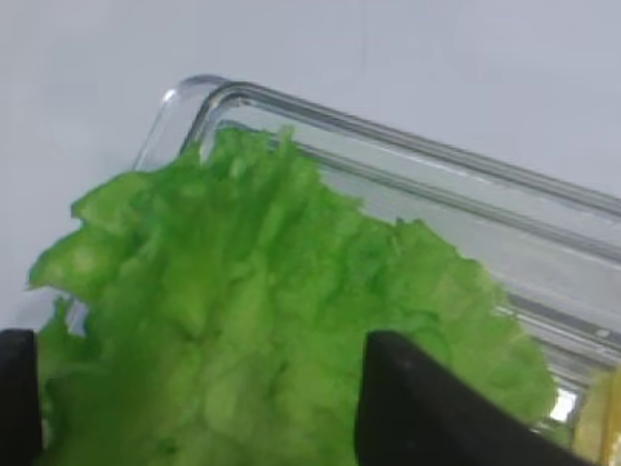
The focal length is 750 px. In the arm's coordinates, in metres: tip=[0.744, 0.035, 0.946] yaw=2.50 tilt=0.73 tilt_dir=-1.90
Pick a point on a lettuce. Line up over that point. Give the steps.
Lettuce: at (259, 396)
Spot straight below the gripper: (254, 408)
Gap right in the picture ≈ 0.000 m
Gap up in the picture ≈ 0.003 m
Picture right, in the arm's axes = (cos(yaw), sin(yaw)) = (cos(2.50), sin(2.50)) = (-0.801, 0.598)
Picture up, in the arm's axes = (-sin(yaw), cos(yaw)) = (-0.598, -0.801)
Move = gap right × picture right + gap up × picture up = 0.000 × (-0.801, 0.598) + 0.003 × (-0.598, -0.801) = (-0.002, -0.002) m
Goal = tip + move = (0.744, 0.035) + (-0.002, -0.002) = (0.742, 0.033) m
Distance to move = √((-0.002)² + (-0.002)²) = 0.003 m
Already lined up (within 0.02 m)? 0.003 < 0.02, so yes
